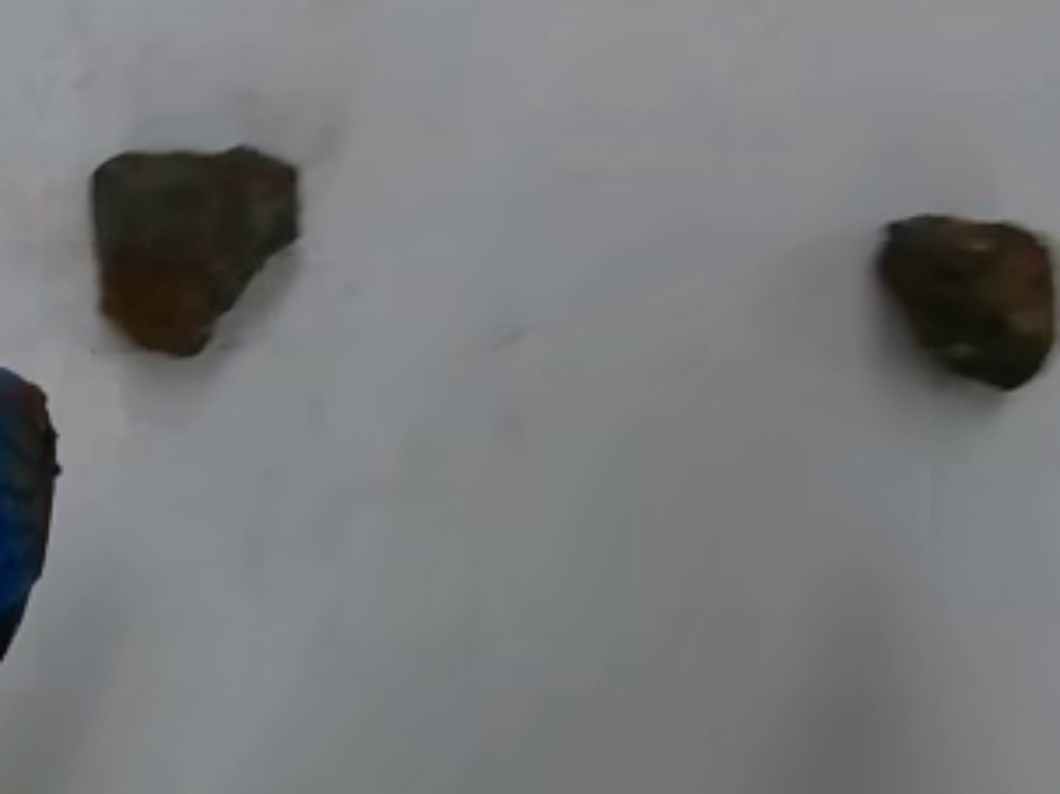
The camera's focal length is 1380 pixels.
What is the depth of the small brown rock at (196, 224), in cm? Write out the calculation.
Physical size: about 2.3 cm
Endpoints: (192, 154), (204, 346)
Size in the image = sqrt((204 - 192)^2 + (346 - 154)^2) = 192 px
Distance from the camera = focal length * physical size / size in the image = 1380 * 2.3 / 192 = 16.5 cm
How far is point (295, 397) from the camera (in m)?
0.180
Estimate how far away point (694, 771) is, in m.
0.198
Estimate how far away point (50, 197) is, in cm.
17.1
